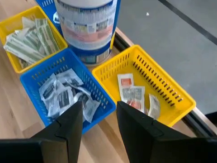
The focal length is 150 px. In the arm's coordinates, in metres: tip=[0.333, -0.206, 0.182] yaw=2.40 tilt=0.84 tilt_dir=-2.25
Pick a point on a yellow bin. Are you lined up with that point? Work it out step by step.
Yellow bin: pixel (143, 90)
Where the gripper would land, going straight down: (100, 137)
Gap right in the image ≈ 0.093 m
Gap up in the image ≈ 0.088 m
Image right, in the arm's axes = (cos(yaw), sin(yaw)) = (cos(2.40), sin(2.40)) = (-0.737, 0.675)
Image up, in the arm's axes = (-sin(yaw), cos(yaw)) = (-0.675, -0.737)
Move = gap right × image right + gap up × image up = 0.093 × (-0.737, 0.675) + 0.088 × (-0.675, -0.737) = (-0.128, -0.002) m
Target = tip + move = (0.333, -0.206) + (-0.128, -0.002) = (0.205, -0.208) m
Distance to move = √((-0.128)² + (-0.002)²) = 0.128 m
Lined up (within 0.02 m)? 0.128 ≥ 0.02, so no
